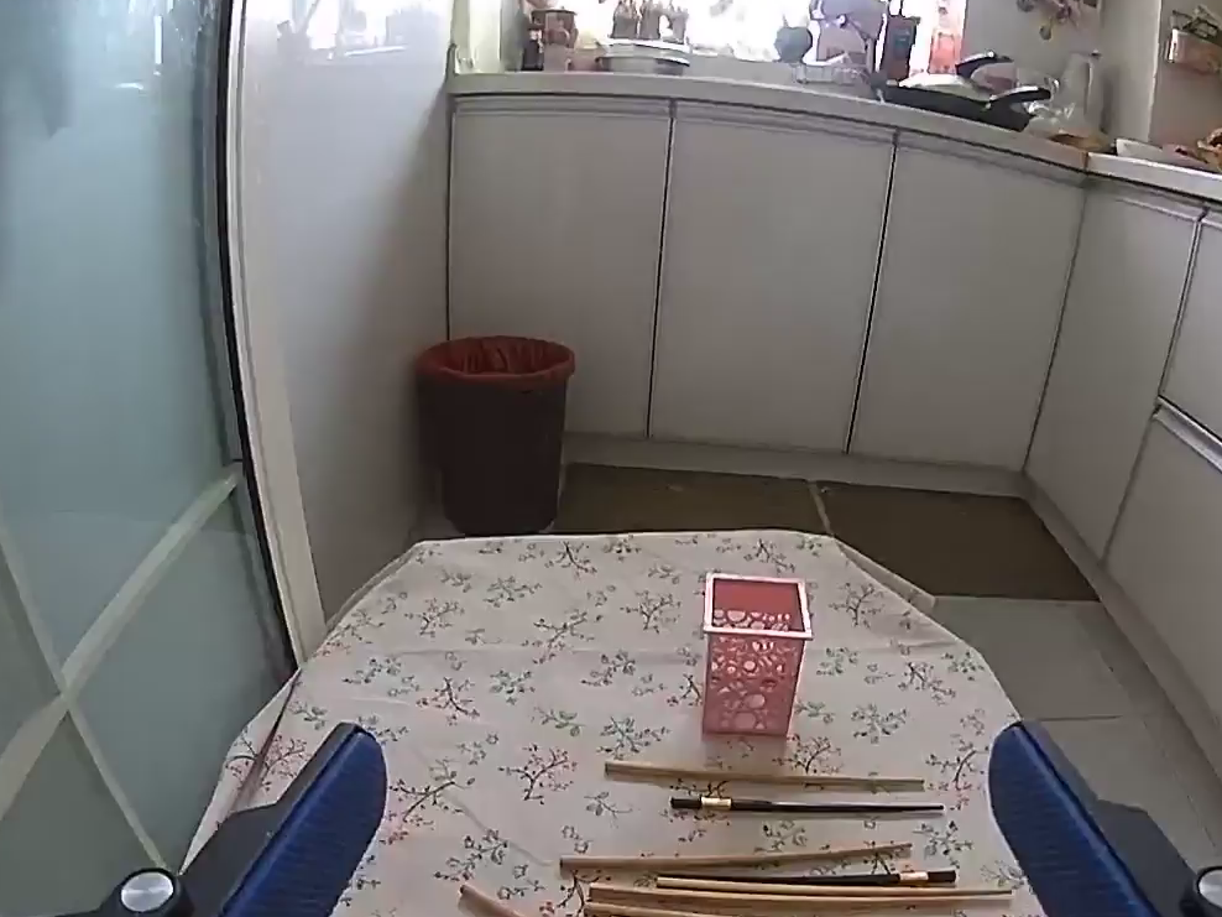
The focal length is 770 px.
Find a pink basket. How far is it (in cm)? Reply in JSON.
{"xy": [751, 692], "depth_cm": 56.3}
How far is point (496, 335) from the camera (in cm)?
134.4
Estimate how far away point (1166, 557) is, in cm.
103.2
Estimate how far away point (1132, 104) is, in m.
1.42
